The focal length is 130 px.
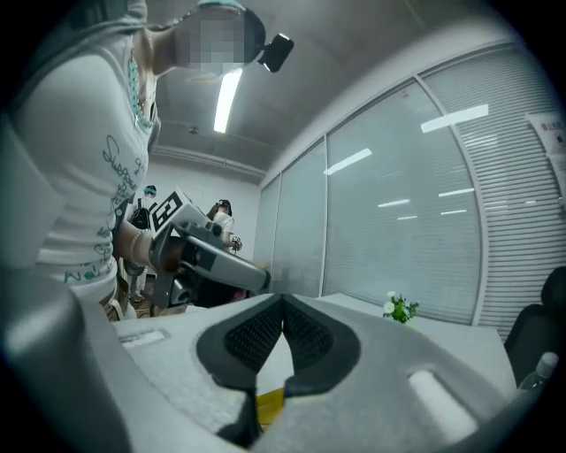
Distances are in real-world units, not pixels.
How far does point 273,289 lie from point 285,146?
2.639 m

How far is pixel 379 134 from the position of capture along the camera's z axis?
78.5 cm

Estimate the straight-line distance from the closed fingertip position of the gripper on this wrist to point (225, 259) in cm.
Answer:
6.1

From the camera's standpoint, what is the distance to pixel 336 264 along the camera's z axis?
1057 millimetres

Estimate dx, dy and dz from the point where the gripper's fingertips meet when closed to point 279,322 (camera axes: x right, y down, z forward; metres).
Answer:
(0.003, 0.023, -0.010)

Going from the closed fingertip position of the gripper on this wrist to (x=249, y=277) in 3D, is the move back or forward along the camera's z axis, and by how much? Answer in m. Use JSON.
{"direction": "forward", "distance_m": 0.026}

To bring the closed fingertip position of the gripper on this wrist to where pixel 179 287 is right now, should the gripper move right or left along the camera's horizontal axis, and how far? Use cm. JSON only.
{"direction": "left", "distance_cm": 12.2}

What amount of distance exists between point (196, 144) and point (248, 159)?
52.00 inches

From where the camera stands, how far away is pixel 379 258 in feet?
2.456

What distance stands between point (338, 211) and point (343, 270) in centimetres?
50.9

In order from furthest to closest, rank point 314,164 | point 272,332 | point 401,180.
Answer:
point 314,164
point 401,180
point 272,332

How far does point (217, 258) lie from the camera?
0.420 ft

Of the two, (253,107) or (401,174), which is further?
(253,107)

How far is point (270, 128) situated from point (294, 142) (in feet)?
3.504

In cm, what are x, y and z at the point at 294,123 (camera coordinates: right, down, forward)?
(20.9, -208.6, 222.4)

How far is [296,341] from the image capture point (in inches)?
3.26

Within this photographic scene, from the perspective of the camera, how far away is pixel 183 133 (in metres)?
2.343

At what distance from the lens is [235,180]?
3.101m

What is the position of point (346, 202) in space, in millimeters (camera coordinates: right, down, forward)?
(532, -229, 1058)

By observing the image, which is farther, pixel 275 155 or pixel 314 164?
pixel 275 155

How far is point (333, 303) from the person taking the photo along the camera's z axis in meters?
0.750

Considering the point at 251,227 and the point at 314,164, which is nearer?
the point at 314,164

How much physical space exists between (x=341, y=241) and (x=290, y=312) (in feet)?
3.508

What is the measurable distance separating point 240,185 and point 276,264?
86.55 inches

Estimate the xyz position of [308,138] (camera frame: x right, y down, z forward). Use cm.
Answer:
(36.1, -132.1, 170.8)

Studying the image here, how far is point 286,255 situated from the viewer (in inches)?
71.49

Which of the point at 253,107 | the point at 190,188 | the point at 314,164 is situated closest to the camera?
the point at 314,164
